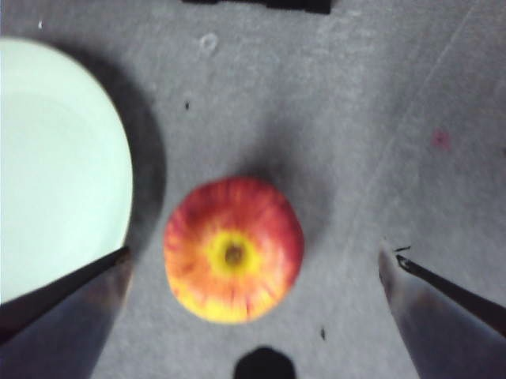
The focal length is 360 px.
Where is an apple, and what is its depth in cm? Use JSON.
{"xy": [234, 237], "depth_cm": 16.4}
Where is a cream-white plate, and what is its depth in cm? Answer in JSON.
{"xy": [67, 162], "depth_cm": 24.5}
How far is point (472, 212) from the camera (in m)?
0.209
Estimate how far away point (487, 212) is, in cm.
20.8
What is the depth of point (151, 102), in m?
0.244
